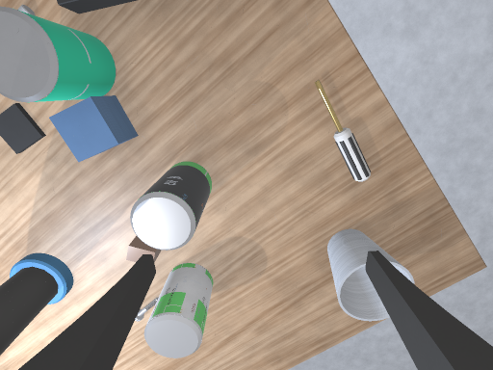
The gap between the jaw tips and the can located at (180,312) is about 24.2 cm.
The fingertips will meet the cup located at (358,285) after a gripper-frame move of 15.0 cm to the right, 19.1 cm down and 18.3 cm forward.
The remaining forward travel before the fingers are even with the can located at (172,206) is 11.3 cm.
The remaining forward travel before the fingers are even with the block located at (141,249) is 19.0 cm.
